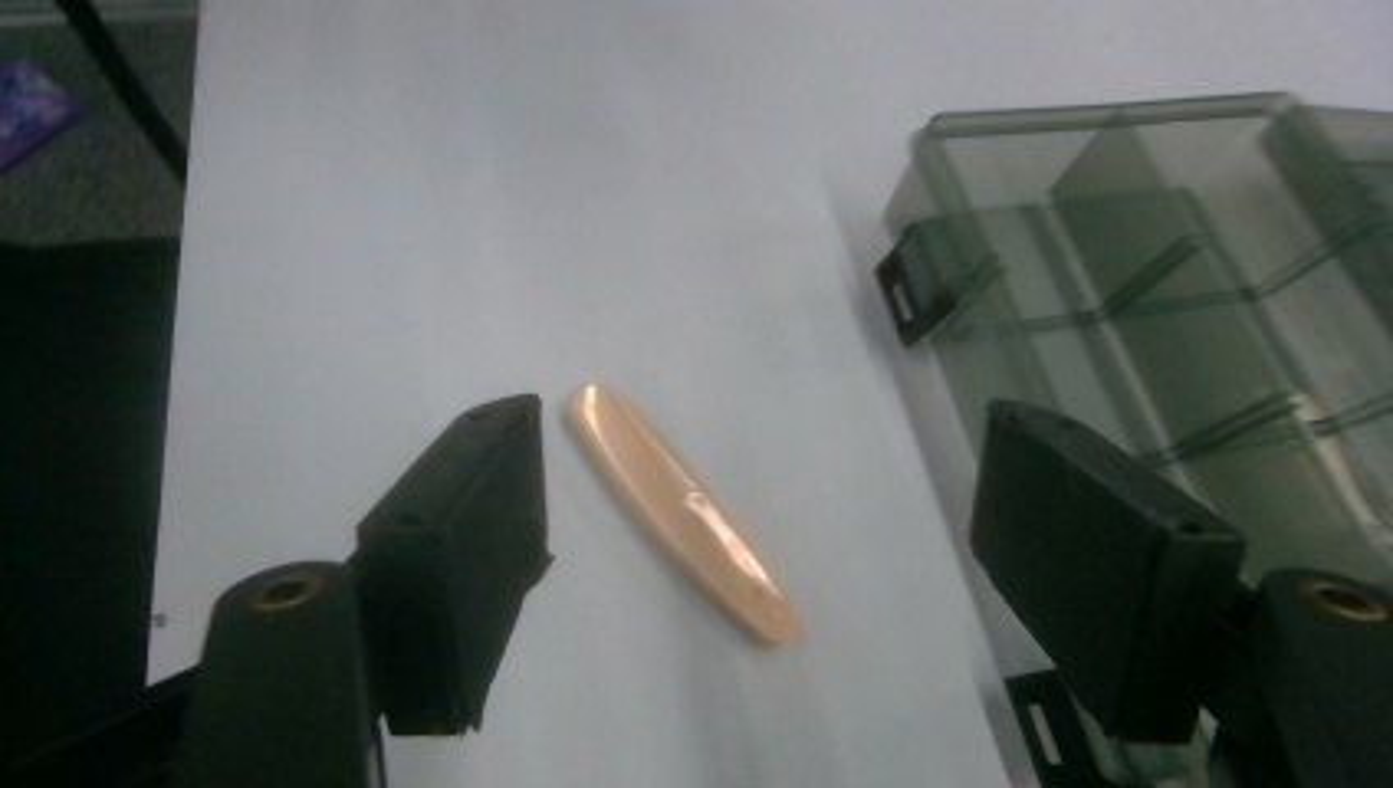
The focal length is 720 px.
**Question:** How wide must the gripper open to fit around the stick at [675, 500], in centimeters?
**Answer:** Approx. 1.6 centimeters.

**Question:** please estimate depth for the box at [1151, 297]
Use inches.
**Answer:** Approx. 8.1 inches.

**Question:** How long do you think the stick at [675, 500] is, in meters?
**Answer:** Approx. 0.079 meters.

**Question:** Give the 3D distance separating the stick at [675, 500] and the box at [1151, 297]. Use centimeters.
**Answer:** Approx. 15.0 centimeters.

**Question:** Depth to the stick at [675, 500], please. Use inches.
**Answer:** Approx. 6.9 inches.

